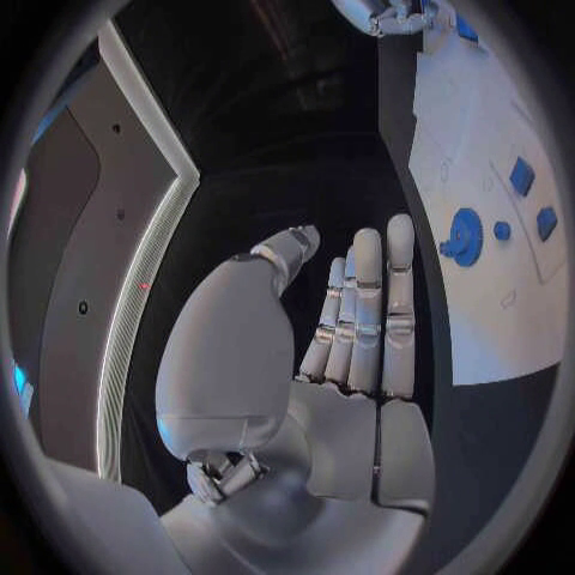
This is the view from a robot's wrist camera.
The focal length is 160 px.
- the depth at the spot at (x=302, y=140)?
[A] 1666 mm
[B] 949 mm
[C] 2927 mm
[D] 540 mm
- [B]
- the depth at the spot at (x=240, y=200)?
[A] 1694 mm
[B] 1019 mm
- [B]
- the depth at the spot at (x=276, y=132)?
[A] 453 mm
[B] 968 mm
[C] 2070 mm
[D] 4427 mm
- [B]
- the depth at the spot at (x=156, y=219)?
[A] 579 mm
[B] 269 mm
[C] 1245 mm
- [C]
